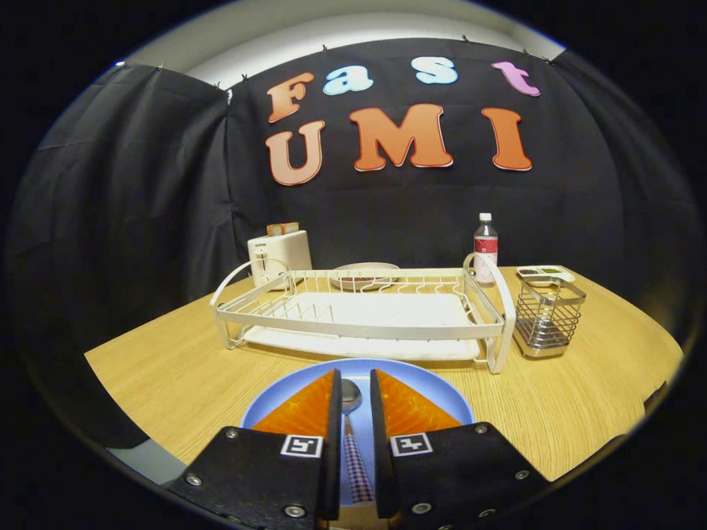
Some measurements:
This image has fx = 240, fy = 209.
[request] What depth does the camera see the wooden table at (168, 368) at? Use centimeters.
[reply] 24.6 centimetres
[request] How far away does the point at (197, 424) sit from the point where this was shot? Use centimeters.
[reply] 15.2 centimetres
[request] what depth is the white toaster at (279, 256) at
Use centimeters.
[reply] 60.4 centimetres
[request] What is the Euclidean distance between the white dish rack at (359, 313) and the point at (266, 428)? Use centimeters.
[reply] 34.8 centimetres
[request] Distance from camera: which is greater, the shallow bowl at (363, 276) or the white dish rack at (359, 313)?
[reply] the shallow bowl
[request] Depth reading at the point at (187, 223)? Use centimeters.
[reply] 82.8 centimetres
